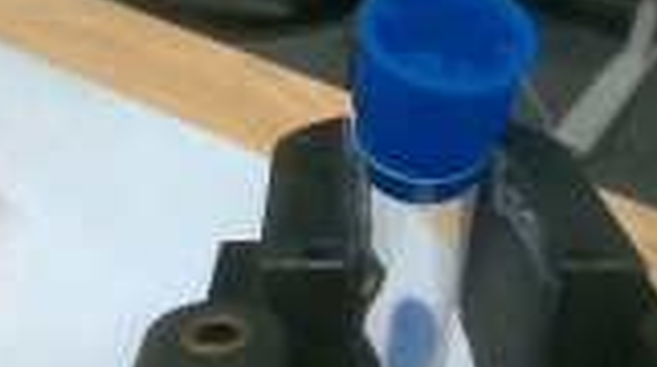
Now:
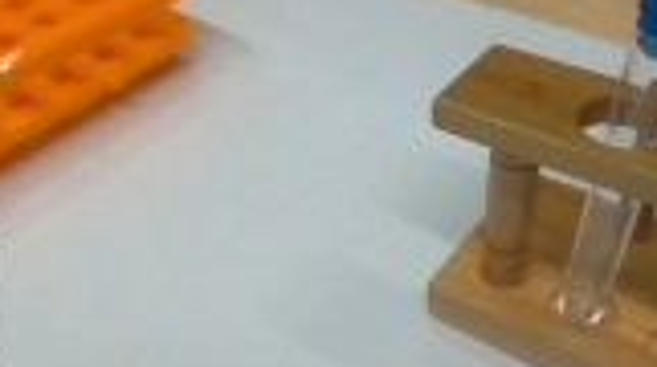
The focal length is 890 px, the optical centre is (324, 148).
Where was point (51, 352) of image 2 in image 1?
out of view
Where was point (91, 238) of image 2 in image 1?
out of view
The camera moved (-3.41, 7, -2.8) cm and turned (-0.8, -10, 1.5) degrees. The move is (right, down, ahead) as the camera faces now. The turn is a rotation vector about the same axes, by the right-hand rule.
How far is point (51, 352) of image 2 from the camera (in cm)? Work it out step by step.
Match in image 1: out of view, so can't triangulate
Depth by eye: about 28.6 cm
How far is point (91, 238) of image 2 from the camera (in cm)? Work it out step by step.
Match in image 1: out of view, so can't triangulate
Depth by eye: about 32.7 cm
